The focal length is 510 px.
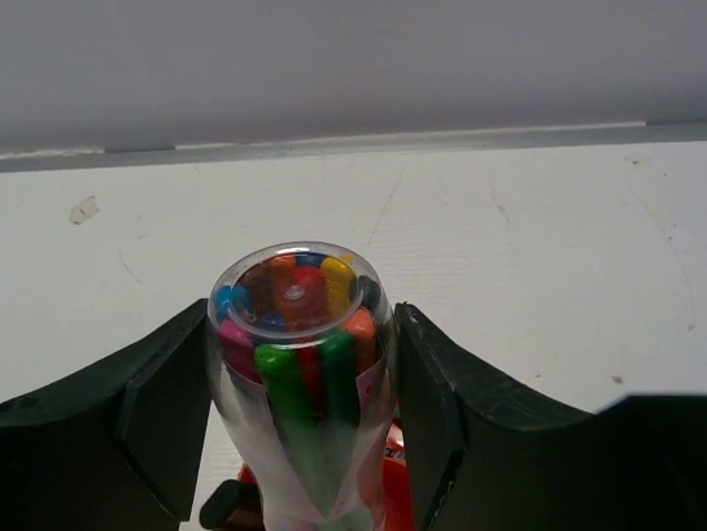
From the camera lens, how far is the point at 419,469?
0.355 ft

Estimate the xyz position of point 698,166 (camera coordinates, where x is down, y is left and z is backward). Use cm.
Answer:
(-8.7, -30.3, -45.9)

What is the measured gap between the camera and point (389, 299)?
0.412m

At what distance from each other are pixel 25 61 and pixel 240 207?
219mm

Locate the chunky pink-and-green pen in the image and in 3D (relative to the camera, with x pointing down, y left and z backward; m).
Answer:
(302,382), at (0.026, 0.011, -0.113)

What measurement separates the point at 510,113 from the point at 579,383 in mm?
255

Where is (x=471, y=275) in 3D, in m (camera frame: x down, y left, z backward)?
(0.008, -0.095, -0.418)

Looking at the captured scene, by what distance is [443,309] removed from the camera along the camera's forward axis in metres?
0.406

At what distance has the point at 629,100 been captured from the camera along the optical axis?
476 millimetres

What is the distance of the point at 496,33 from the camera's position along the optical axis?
0.407 meters

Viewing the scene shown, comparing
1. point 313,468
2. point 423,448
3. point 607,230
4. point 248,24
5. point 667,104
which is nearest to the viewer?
point 423,448

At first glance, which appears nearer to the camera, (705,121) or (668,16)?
(668,16)

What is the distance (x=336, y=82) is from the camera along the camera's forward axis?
44.7 centimetres

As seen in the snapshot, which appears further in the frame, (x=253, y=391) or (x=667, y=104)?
(x=667, y=104)

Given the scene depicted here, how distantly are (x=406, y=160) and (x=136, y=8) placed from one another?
0.844 ft

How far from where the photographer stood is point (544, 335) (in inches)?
15.46

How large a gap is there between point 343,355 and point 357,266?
0.028 meters

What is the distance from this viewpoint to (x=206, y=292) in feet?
1.378
